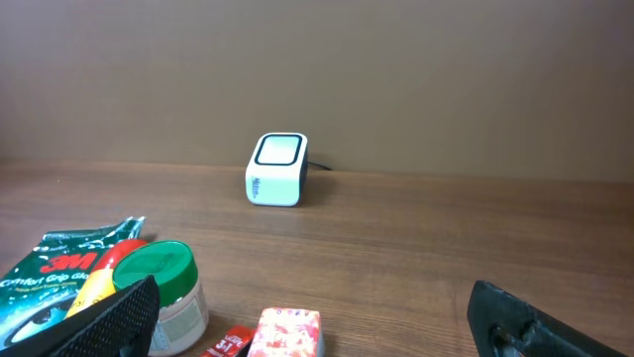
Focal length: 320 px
Query: Suppose a hand passes sideways just in front of the lens, blocking the small red packet near (239,337) later than the teal pack. From which side, right or left, did it enter?
Result: left
Query: Which direction in the picture, right or left, would the teal pack travel if it were pushed directly toward the gripper?
Result: right
Query: After mirroring the image left-to-right, on which side of the gripper, right or left, would the green lid sit?
Result: right
Query: Should someone push the green lid rightward, as the camera sees it, to bring it within the gripper's reach?
Result: yes
Query: Cropping in from just one edge, from which edge, bottom or top, would the small red packet near (239,337) survive longer than the green lid?
Result: top
Query: If y increases upward from the bottom of the image, is the y of the small red packet near (239,337) minus the y of the green lid negative or positive?
Result: negative
